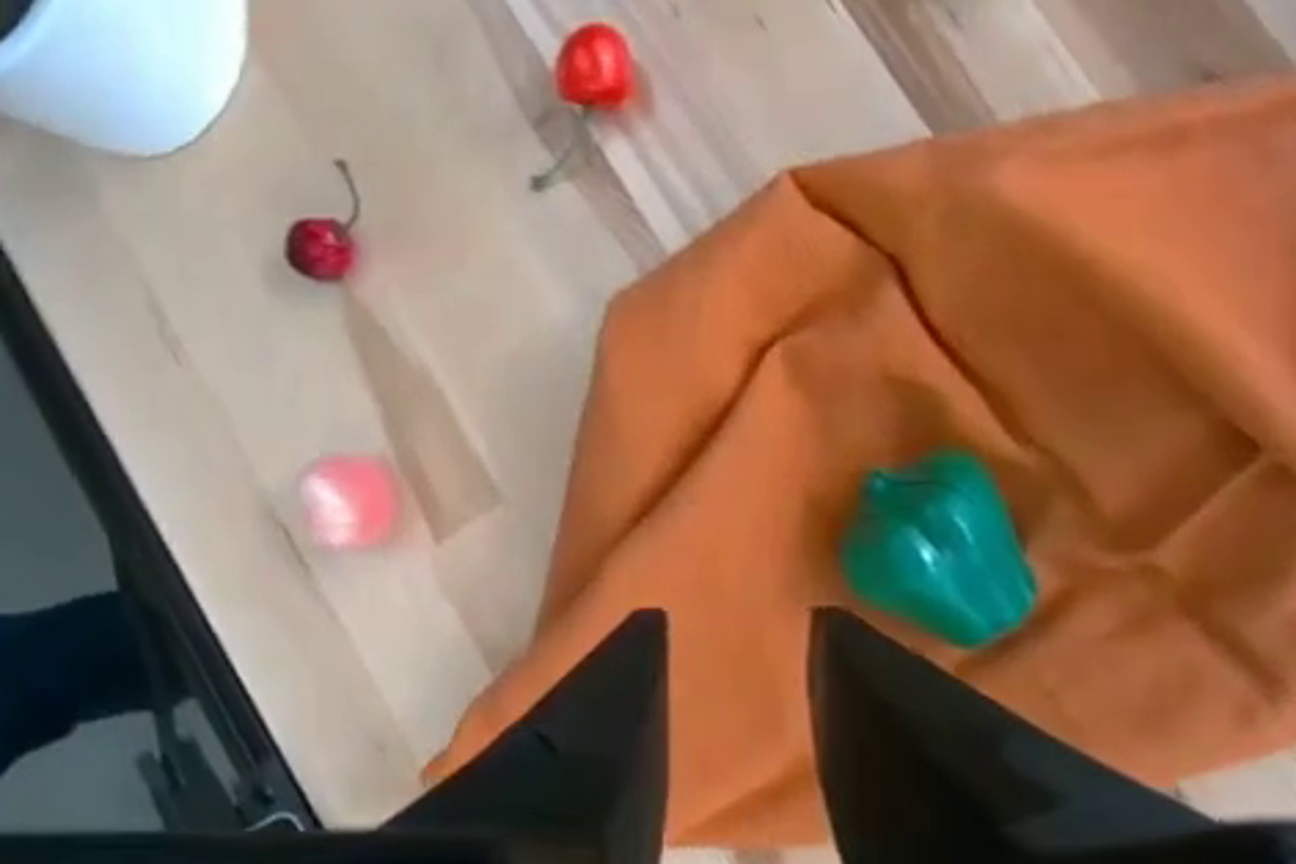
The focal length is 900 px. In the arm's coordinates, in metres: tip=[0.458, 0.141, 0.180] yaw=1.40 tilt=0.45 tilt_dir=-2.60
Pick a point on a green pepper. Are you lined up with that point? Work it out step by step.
Green pepper: pixel (942, 548)
Where the gripper would land: (862, 546)
Gap right in the picture ~ 0.021 m
Gap up in the picture ~ 0.001 m
Picture right, in the arm's axes = (cos(yaw), sin(yaw)) = (cos(1.40), sin(1.40)) = (0.170, 0.985)
Picture up, in the arm's axes = (-sin(yaw), cos(yaw)) = (-0.985, 0.170)
Move = gap right * picture right + gap up * picture up = 0.021 * (0.170, 0.985) + 0.001 * (-0.985, 0.170) = (0.003, 0.021) m
Goal = tip + move = (0.458, 0.141) + (0.003, 0.021) = (0.461, 0.162) m
Distance to move = sqrt(0.003**2 + 0.021**2) = 0.021 m
Lined up (within 0.02 m)? 0.021 >= 0.02, so no
